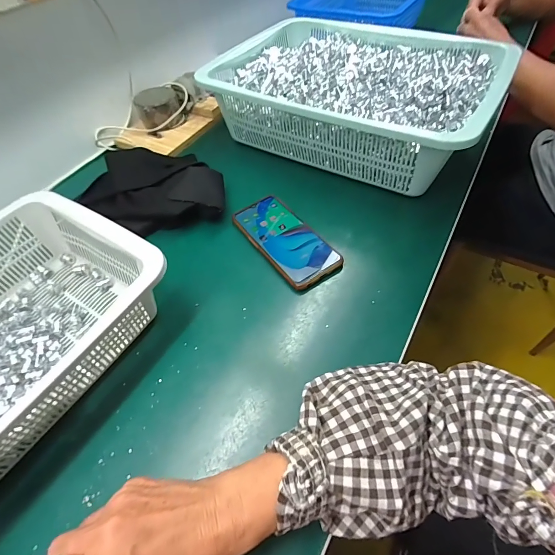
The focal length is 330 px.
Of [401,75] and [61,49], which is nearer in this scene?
[401,75]

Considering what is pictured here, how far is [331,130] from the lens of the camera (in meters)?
0.464

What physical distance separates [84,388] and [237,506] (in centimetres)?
20.7

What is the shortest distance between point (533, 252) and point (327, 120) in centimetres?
78.3

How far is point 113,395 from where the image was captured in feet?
1.148

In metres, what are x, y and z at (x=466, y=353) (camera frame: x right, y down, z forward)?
(0.785, 0.313, 1.383)

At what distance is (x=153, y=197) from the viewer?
483mm

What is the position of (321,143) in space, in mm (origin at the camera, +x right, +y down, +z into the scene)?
(65, -200, 495)

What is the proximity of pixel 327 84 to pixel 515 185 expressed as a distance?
67.8 centimetres

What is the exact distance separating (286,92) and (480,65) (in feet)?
1.003

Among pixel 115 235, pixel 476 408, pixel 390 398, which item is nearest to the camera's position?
pixel 476 408

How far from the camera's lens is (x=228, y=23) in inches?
49.10

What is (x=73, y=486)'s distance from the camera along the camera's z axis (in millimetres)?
299

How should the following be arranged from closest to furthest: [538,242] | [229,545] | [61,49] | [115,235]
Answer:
[229,545]
[115,235]
[61,49]
[538,242]

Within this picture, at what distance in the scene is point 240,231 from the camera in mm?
473

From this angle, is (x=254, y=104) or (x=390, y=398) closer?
(x=390, y=398)

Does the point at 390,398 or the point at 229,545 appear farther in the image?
the point at 390,398

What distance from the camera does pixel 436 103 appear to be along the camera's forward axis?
1.492 ft

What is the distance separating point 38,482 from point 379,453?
321mm

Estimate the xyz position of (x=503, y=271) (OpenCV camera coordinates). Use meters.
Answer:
(1.004, -0.028, 1.479)

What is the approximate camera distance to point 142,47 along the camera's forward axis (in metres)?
1.214

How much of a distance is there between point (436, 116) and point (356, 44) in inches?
11.75

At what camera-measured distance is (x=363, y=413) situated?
0.267 m
